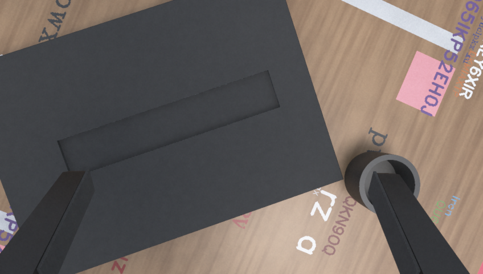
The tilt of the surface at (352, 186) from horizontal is 89 deg.
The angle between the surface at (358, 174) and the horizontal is 89 deg.
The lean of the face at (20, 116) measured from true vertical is 90 deg.
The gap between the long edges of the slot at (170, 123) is 2.4 cm.
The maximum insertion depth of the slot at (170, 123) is 0.3 cm.
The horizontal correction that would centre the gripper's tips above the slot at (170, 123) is 3.8 cm.
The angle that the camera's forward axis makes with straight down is 5 deg.
